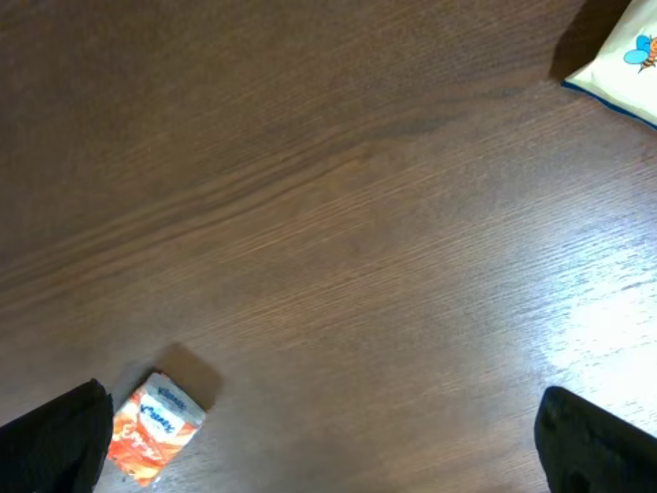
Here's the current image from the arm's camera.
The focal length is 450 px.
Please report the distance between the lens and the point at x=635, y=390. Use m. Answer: Approx. 0.324 m
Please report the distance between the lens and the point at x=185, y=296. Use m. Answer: Approx. 0.324 m
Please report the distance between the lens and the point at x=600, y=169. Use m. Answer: Approx. 0.284 m
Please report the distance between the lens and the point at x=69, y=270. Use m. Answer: Approx. 0.324 m
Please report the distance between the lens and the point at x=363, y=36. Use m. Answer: Approx. 0.271 m
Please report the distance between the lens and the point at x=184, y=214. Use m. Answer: Approx. 0.307 m
